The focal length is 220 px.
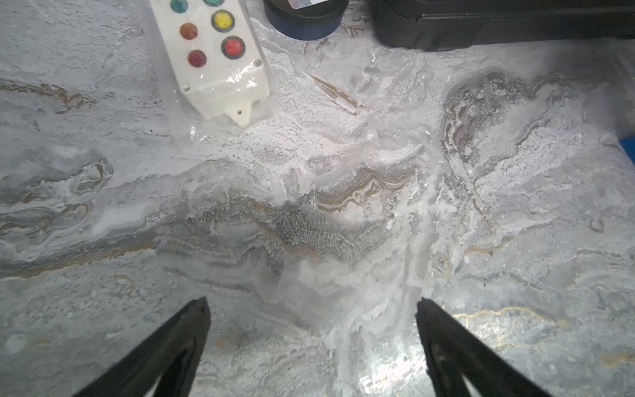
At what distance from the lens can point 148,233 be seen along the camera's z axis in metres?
0.154

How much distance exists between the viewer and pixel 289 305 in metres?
0.151

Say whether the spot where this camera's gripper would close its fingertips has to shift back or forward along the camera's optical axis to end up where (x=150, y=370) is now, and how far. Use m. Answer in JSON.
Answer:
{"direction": "back", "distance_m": 0.032}

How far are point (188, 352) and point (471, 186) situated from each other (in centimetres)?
21.1

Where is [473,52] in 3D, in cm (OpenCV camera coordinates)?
(15.8, -12.4, 21.7)

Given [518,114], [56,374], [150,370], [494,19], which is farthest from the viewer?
[518,114]

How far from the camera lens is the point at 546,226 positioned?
180 mm

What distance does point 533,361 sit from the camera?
6.15 inches

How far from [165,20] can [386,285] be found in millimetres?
229

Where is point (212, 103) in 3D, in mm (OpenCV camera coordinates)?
(-71, -57, 159)

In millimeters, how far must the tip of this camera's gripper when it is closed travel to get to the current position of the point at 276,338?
70

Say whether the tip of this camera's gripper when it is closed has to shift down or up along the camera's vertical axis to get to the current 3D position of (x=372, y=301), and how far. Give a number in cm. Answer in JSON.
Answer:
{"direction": "down", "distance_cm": 2.4}

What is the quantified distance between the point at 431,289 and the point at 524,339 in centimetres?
7.3

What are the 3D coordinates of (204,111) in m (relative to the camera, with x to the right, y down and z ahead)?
(-0.079, -0.052, 0.163)

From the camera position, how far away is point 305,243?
0.161 meters

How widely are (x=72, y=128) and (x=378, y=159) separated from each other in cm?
23.6

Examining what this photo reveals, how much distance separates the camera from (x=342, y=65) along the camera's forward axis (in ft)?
0.658

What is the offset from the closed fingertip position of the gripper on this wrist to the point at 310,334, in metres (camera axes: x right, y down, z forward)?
(-0.002, 0.041, 0.052)

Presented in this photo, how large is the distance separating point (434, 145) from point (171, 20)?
0.705 ft

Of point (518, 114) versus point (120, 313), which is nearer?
point (120, 313)

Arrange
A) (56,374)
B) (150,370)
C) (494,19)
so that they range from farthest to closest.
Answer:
(494,19) > (56,374) > (150,370)

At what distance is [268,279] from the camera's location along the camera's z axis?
15.3 centimetres

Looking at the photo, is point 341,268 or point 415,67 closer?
point 341,268

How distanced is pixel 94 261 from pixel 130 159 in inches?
2.68

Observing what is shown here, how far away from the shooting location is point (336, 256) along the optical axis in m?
0.161

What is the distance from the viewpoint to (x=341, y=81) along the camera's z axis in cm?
19.6
